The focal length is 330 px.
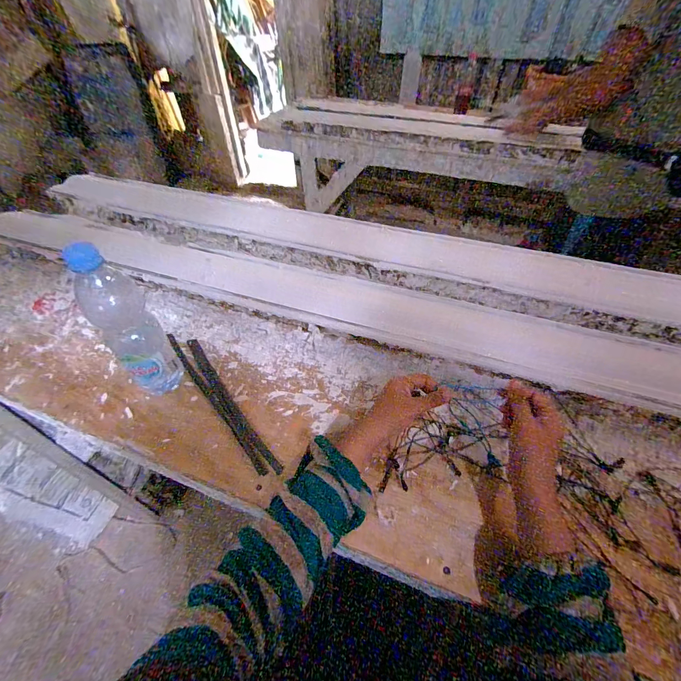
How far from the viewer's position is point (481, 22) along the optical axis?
1.788 metres

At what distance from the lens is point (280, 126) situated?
1489mm

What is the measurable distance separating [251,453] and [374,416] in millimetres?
179

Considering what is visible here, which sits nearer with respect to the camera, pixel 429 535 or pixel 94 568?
pixel 429 535

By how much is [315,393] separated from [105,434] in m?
0.310

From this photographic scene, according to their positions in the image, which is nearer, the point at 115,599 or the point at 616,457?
the point at 616,457

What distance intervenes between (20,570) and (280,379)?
4.195ft

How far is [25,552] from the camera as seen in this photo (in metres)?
1.100

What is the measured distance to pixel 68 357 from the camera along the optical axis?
564 mm

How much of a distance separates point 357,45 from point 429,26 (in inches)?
17.39

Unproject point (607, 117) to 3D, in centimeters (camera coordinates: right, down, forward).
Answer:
(75.3, -62.8, 93.2)

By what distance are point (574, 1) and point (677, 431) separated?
7.193 ft

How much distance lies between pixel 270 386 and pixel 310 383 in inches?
2.53

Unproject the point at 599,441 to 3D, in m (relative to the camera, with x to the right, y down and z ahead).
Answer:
(0.355, 0.139, 0.454)

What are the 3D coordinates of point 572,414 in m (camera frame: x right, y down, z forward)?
(0.337, 0.107, 0.480)

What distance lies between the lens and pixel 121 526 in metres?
1.131

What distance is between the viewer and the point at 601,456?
0.442 metres

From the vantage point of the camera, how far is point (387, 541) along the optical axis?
1.250 ft

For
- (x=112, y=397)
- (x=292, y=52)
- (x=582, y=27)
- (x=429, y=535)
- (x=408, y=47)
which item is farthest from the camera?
(x=292, y=52)

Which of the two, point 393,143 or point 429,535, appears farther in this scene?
point 393,143

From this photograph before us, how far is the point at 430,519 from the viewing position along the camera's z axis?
395mm

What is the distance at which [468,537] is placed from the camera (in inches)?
14.97

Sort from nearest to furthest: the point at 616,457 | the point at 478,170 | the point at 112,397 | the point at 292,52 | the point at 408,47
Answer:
the point at 616,457, the point at 112,397, the point at 478,170, the point at 408,47, the point at 292,52
